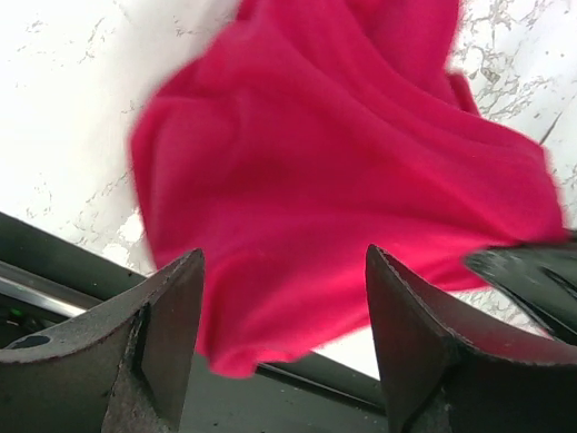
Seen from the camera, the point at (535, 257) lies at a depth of twenty-one centimetres.
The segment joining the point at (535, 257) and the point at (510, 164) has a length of five centimetres.
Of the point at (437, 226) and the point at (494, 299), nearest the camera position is the point at (437, 226).
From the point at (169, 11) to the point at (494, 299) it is forty-seven centimetres.
